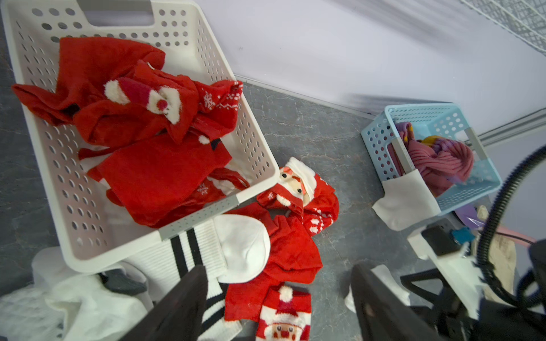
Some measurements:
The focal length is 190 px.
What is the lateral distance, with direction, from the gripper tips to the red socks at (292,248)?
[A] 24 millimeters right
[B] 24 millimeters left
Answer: A
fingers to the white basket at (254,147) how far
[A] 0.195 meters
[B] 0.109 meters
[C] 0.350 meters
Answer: A
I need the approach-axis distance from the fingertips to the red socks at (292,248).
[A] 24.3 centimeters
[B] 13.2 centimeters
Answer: B
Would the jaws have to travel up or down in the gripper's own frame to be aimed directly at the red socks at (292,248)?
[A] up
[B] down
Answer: B
